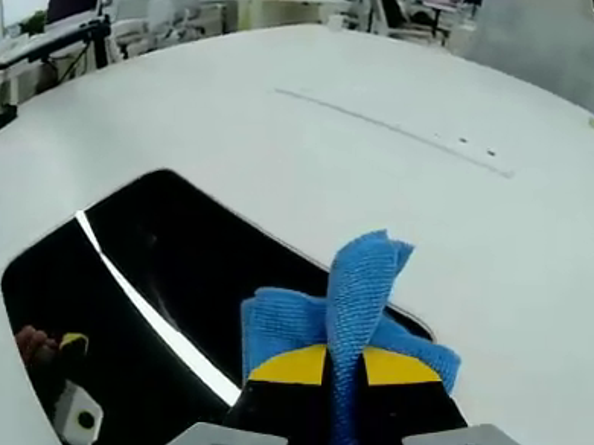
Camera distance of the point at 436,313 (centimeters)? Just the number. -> 14.8
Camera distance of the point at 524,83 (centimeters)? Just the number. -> 57.6
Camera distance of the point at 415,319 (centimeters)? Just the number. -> 13.9
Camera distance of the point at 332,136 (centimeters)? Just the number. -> 28.7
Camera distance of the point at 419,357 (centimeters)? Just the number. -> 10.7
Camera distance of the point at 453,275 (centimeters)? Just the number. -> 16.7
